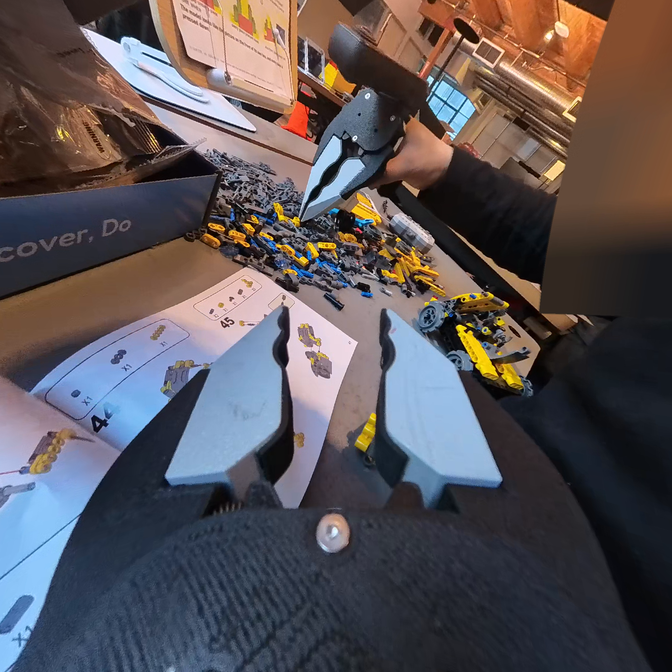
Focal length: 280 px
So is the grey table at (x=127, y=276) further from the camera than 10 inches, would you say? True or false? False
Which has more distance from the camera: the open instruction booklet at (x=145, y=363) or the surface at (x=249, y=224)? The surface at (x=249, y=224) is the farther one.
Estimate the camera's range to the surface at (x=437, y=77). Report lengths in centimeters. About 493.6 centimeters.
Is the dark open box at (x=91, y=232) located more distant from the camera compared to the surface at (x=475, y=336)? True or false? False
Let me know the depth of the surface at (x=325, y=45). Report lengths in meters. 1.634 meters from the camera.
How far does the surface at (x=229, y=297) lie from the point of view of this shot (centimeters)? The depth is 22.2 centimeters.
